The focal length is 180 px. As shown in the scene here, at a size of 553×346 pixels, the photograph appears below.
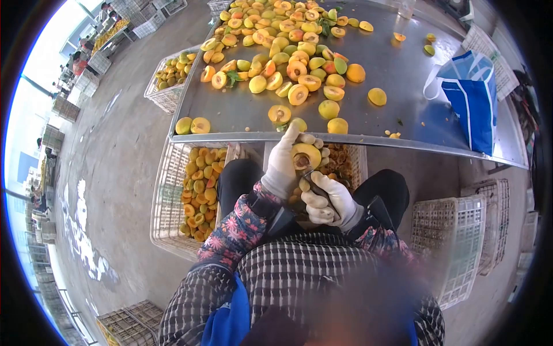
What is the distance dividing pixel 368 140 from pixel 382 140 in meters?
0.042

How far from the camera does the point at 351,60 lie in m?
0.519

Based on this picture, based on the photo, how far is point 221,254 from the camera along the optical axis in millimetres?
313

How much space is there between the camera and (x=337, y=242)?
1.297 feet

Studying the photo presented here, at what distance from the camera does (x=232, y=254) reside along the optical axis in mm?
318

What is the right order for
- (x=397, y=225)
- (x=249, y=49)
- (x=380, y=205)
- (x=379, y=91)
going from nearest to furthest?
(x=380, y=205)
(x=397, y=225)
(x=379, y=91)
(x=249, y=49)

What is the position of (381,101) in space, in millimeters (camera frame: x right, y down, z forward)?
(319, -207, 438)

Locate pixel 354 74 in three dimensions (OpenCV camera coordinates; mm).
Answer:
(248, -303, 466)

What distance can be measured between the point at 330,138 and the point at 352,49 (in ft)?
1.492

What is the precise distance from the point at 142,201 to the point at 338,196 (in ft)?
4.042

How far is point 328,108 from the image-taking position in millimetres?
451

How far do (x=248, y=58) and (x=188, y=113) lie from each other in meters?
0.307

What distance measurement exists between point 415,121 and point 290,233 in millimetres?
525

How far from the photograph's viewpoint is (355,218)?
12.42 inches

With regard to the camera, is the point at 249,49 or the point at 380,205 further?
the point at 249,49

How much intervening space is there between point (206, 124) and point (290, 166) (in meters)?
0.337

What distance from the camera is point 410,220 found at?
723mm

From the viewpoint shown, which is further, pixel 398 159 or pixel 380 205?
pixel 398 159

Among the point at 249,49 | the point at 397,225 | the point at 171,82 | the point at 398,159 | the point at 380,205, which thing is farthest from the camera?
the point at 171,82

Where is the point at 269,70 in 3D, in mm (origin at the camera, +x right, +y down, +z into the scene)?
(-21, -312, 492)

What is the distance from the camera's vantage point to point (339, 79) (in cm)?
47.0

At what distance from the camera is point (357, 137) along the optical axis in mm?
398

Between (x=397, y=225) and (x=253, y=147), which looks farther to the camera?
(x=253, y=147)
